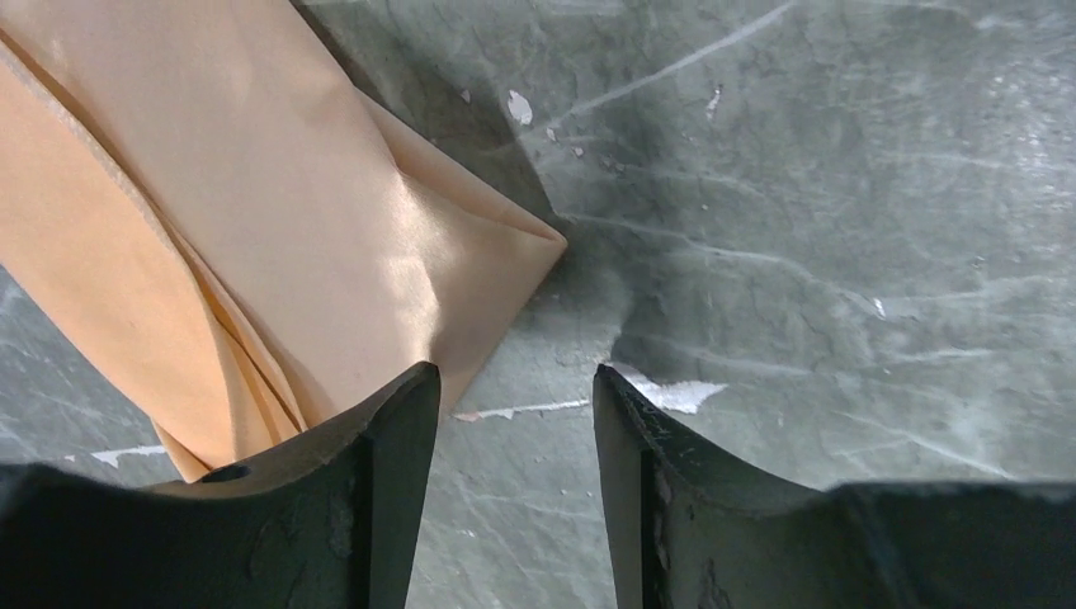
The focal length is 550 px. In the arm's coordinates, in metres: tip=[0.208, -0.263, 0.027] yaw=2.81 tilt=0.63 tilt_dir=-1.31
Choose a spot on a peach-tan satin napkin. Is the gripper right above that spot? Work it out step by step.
Peach-tan satin napkin: at (255, 246)
Going straight down, the gripper lands at: (536, 348)
Error right in the image ≈ -0.101 m
Error up in the image ≈ 0.022 m
Image right, in the arm's axes = (cos(yaw), sin(yaw)) = (cos(2.81), sin(2.81)) = (-0.946, 0.326)
Image up, in the arm's axes = (-sin(yaw), cos(yaw)) = (-0.326, -0.946)
Move = error right × image right + error up × image up = -0.101 × (-0.946, 0.326) + 0.022 × (-0.326, -0.946) = (0.088, -0.054) m
Goal = tip + move = (0.208, -0.263) + (0.088, -0.054) = (0.296, -0.317) m
Length of the move = √(0.088² + (-0.054)²) = 0.103 m
Lined up (within 0.02 m)? 0.103 ≥ 0.02, so no
